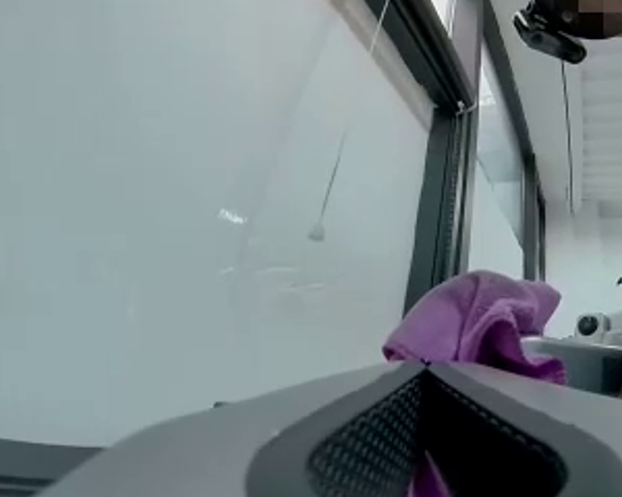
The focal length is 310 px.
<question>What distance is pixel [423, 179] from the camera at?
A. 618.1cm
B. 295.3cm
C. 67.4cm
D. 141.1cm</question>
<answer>C</answer>
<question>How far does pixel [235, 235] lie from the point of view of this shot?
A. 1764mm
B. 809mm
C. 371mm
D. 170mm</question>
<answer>C</answer>
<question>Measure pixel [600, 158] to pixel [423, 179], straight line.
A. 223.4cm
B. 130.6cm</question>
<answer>A</answer>
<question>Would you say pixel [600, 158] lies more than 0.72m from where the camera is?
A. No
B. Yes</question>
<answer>B</answer>
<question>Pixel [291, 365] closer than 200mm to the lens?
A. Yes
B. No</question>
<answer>B</answer>
